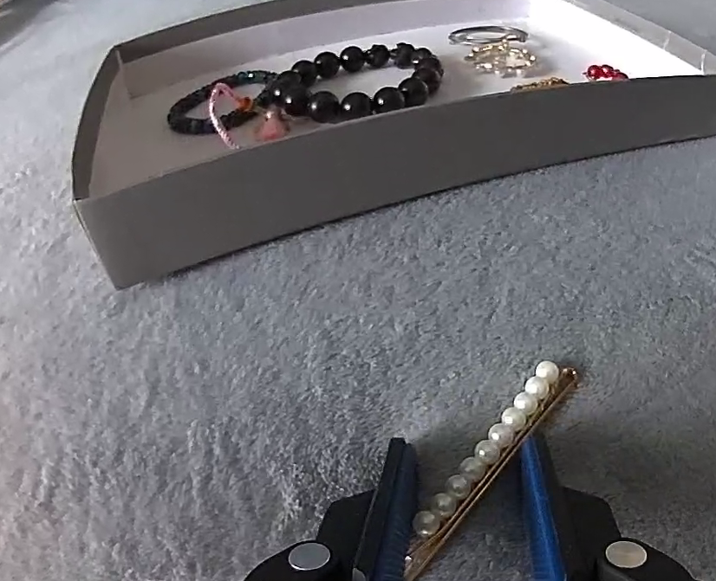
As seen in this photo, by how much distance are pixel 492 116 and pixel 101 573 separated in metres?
0.178

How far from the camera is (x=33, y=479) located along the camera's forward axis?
0.404ft

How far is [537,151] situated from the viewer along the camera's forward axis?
191 millimetres

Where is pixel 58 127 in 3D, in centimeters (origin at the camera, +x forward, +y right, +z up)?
(28.8, -19.3, 10.2)

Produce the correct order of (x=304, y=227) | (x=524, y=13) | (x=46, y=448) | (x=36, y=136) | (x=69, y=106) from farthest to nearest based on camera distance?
1. (x=524, y=13)
2. (x=69, y=106)
3. (x=36, y=136)
4. (x=304, y=227)
5. (x=46, y=448)

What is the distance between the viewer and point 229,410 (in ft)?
0.441

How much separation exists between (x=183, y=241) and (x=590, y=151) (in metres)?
0.161

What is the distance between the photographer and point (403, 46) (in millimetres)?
271

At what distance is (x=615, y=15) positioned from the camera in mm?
277

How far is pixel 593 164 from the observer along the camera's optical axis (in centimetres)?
20.3

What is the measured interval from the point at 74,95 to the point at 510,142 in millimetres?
309

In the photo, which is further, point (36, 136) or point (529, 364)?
point (36, 136)

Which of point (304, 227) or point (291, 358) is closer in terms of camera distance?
point (291, 358)

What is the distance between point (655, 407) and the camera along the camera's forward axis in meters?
0.120

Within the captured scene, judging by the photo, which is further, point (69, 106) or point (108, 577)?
point (69, 106)

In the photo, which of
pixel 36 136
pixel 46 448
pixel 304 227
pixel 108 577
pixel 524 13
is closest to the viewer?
pixel 108 577

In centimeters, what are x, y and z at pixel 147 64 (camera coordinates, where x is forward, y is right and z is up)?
(28.6, -13.2, 13.5)

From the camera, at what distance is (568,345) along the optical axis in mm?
138

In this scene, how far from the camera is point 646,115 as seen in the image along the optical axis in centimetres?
19.6

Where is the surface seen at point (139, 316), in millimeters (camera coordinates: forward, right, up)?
(162, -71, -7)

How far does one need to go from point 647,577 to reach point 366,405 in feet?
0.272

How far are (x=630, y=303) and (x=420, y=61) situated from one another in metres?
0.175

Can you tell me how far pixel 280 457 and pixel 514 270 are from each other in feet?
0.295
